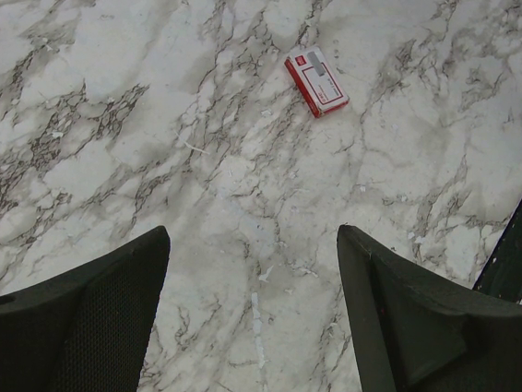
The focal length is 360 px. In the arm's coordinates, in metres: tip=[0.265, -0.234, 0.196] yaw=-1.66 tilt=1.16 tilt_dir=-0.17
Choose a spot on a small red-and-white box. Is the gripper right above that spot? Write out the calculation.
Small red-and-white box: pixel (307, 65)
Going straight down, the gripper lands at: (223, 265)
Offset right in the image ≈ 0.077 m
Offset up in the image ≈ 0.199 m
Image right, in the arm's axes = (cos(yaw), sin(yaw)) = (cos(-1.66), sin(-1.66)) = (-0.089, -0.996)
Image up, in the arm's axes = (-sin(yaw), cos(yaw)) = (0.996, -0.089)
Move = offset right × image right + offset up × image up = 0.077 × (-0.089, -0.996) + 0.199 × (0.996, -0.089) = (0.191, -0.094) m
New position = tip + move = (0.265, -0.234) + (0.191, -0.094) = (0.456, -0.328) m
Distance to move = √(0.191² + (-0.094)²) = 0.213 m
Lined up (within 0.02 m)? 0.213 ≥ 0.02, so no
